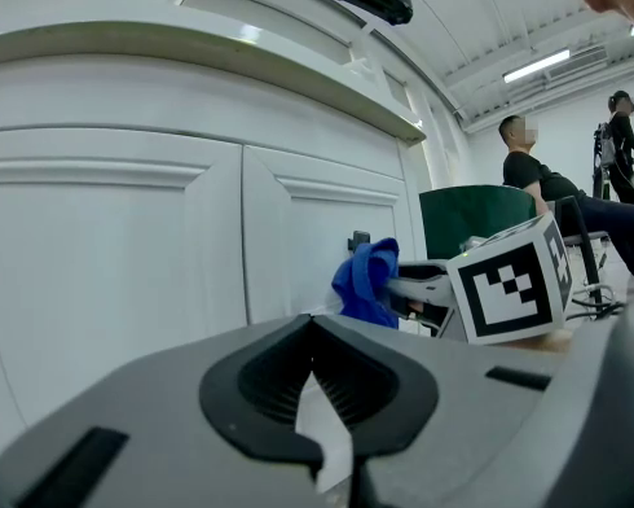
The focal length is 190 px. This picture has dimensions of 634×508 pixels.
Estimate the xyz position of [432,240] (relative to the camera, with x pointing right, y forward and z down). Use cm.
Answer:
(41.0, 63.2, -3.8)

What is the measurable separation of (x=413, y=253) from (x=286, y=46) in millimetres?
371

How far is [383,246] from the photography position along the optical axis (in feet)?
0.675

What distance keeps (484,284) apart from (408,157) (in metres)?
0.324

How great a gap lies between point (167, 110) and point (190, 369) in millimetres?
206

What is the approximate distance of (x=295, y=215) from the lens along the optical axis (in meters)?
0.207

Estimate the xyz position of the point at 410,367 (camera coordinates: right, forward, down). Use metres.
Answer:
(0.033, 0.062, 0.041)

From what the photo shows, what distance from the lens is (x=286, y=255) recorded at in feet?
0.660

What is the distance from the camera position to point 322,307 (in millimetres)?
232

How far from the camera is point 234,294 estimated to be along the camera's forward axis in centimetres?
17.2

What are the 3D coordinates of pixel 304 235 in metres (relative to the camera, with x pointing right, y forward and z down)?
(-0.014, 0.216, -0.021)

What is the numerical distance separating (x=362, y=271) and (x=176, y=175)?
194 millimetres

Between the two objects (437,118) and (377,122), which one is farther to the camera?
(437,118)

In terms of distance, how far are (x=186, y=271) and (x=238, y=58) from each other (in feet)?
0.741

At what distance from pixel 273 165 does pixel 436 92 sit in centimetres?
367.0

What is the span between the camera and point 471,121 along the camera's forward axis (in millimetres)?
2948

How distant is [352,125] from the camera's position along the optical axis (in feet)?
0.826

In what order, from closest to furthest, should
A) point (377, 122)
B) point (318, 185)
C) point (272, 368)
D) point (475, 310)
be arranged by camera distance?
point (272, 368) < point (475, 310) < point (318, 185) < point (377, 122)

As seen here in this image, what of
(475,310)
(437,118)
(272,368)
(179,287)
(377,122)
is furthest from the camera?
(437,118)

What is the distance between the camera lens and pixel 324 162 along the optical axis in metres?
0.220

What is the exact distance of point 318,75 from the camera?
17.6 cm

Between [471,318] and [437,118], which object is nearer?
[471,318]

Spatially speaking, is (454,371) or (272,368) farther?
(272,368)
